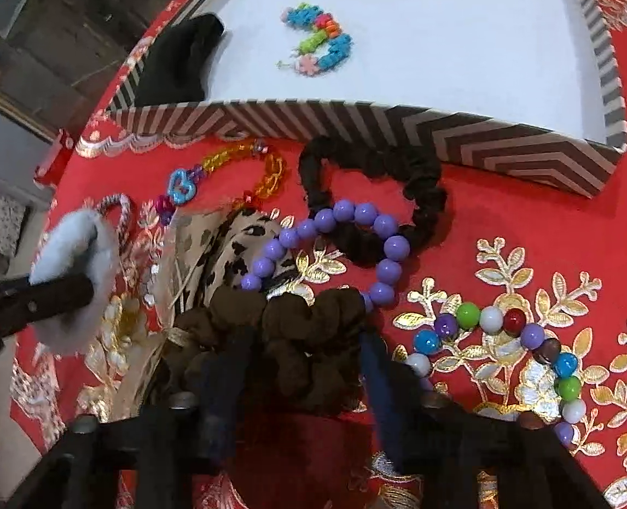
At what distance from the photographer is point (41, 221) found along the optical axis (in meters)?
2.15

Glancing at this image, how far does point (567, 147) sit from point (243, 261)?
0.14 metres

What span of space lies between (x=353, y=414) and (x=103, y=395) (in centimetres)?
16.6

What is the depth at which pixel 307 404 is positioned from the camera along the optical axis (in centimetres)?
11.2

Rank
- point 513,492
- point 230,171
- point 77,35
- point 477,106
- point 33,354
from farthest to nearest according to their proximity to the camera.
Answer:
point 77,35 > point 33,354 > point 230,171 > point 477,106 > point 513,492

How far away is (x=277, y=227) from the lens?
0.15m

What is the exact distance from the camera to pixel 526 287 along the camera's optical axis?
0.360 ft

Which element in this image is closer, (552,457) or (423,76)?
(552,457)

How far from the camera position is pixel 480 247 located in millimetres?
121

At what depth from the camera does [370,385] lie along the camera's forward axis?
9.4 centimetres

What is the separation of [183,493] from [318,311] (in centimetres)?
7.5

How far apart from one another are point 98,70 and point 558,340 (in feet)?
5.30

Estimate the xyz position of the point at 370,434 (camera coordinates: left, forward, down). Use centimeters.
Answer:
(-2.2, 11.6, 6.9)

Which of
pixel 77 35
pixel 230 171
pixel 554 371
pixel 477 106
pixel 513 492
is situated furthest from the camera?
pixel 77 35

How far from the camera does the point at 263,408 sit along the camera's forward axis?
0.12m

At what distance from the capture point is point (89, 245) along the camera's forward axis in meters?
0.15

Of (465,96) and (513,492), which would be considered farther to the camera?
(465,96)

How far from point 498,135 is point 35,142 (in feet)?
9.60

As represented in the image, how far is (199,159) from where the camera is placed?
0.20 metres

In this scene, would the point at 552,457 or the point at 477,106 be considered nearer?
the point at 552,457

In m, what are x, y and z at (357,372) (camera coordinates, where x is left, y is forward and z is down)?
(-0.016, 0.119, 0.043)

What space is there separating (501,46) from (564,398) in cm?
17.4

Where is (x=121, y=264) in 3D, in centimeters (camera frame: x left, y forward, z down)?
(12.9, 20.2, 0.7)
